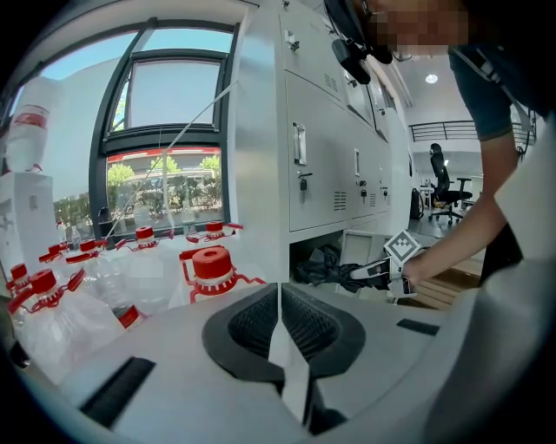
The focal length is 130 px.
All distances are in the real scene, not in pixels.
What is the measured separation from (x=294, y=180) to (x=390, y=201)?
0.859 meters

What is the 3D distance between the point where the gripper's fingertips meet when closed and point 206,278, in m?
0.148

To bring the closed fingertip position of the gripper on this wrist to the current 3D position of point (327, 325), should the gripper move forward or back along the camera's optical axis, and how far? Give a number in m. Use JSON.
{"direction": "back", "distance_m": 0.051}

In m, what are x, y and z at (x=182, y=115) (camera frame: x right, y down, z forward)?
(-0.708, -0.772, 0.684)

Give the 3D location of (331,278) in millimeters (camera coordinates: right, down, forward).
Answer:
(157, 174, 349)

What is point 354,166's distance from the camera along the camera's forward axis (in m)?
0.447

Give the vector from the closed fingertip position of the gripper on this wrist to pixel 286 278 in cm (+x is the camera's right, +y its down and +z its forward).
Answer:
(1.5, 11.1, 23.3)

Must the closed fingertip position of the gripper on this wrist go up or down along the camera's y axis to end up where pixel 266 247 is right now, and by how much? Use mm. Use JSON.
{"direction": "down", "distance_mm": 29}

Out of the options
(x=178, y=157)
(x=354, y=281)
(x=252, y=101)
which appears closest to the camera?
(x=354, y=281)

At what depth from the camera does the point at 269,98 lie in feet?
0.895

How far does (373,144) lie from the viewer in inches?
20.67

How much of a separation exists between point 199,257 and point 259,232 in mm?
229

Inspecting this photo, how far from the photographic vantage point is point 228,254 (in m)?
0.217

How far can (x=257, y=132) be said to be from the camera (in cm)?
34.8

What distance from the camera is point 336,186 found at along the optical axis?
1.308 feet

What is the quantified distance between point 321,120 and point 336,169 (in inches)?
6.31

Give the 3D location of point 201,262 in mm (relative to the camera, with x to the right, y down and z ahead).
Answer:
(-117, 66, 180)

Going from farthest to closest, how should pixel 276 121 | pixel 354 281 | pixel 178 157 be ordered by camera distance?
pixel 178 157 > pixel 354 281 > pixel 276 121

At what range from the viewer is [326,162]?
362 millimetres

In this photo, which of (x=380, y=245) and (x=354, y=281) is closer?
(x=354, y=281)

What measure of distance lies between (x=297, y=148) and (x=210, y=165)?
32.29 inches

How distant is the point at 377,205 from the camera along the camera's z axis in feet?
1.998

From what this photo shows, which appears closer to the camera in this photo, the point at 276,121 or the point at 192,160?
the point at 276,121

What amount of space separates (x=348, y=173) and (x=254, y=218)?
0.372m

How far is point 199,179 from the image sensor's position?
33.53 inches

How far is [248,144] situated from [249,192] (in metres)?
0.172

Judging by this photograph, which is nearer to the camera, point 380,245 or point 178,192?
point 380,245
